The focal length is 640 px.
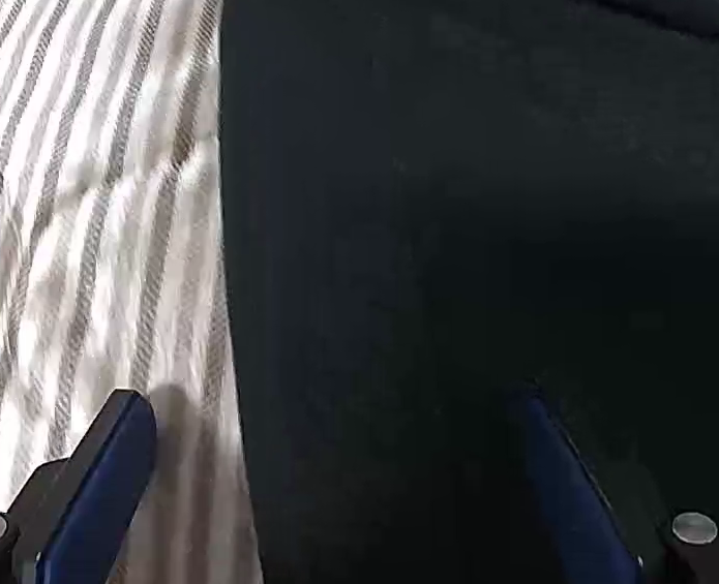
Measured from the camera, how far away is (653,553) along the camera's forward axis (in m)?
0.072

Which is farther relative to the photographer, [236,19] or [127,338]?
[236,19]

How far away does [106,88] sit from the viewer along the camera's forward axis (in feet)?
0.494

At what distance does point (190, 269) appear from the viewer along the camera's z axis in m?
0.133

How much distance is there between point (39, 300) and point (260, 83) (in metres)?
0.071

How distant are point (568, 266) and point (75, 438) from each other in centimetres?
10.9

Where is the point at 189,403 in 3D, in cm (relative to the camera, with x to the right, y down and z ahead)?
(-3.3, 2.3, 12.1)

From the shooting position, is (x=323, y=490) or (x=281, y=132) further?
(x=281, y=132)

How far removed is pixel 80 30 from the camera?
159 millimetres

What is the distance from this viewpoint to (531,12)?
0.161 metres

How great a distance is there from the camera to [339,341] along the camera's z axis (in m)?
0.121

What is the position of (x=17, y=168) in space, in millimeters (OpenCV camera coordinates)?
(-85, -29, 139)

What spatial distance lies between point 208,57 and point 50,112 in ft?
0.149

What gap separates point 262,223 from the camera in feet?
0.422

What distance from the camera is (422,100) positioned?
0.145 metres

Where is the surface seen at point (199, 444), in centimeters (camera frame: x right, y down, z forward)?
(-3.1, 3.0, 11.8)

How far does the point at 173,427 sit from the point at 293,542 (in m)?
0.033

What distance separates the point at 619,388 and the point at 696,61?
0.348 feet

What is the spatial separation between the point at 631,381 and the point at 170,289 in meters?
0.101

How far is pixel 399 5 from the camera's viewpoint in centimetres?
15.6

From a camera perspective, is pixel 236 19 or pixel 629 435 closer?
pixel 629 435
